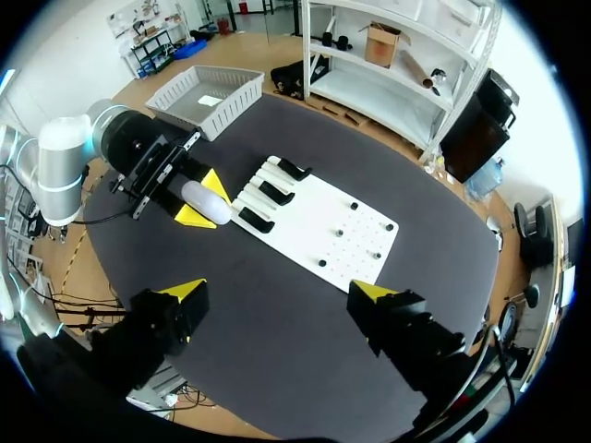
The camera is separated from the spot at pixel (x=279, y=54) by 197.8cm.
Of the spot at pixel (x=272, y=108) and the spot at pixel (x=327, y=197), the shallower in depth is the spot at pixel (x=327, y=197).
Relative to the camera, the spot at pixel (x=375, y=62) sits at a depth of 84.5cm.
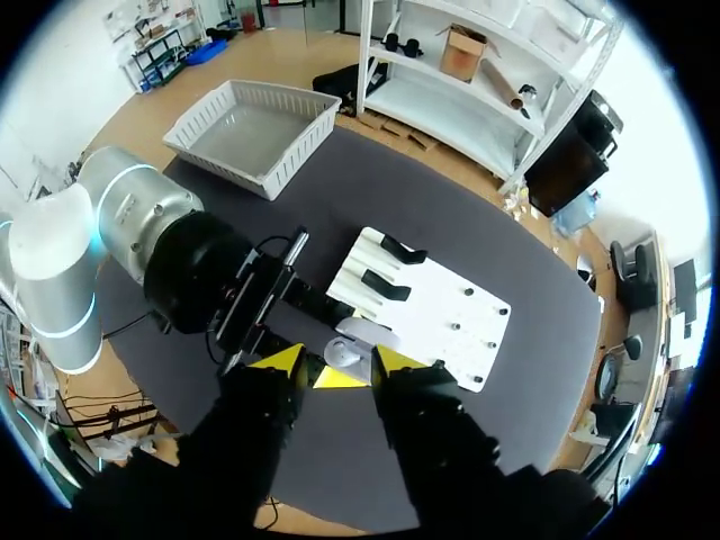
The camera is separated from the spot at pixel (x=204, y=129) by 45.2cm.
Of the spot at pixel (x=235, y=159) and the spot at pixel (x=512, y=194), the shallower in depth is the spot at pixel (x=235, y=159).
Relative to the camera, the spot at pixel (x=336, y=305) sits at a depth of 16.9cm.
